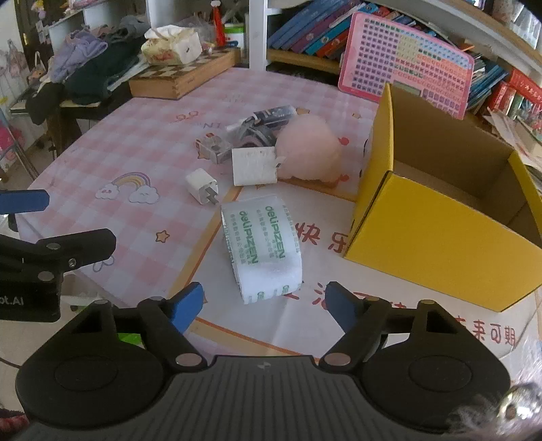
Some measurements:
Is the tape roll too wide to be grasped by fingers that can open only to 4 inches? No
Someone wants to drag the tape roll to the yellow box seen at (440, 234). Do they drag it right or left in the picture? Right
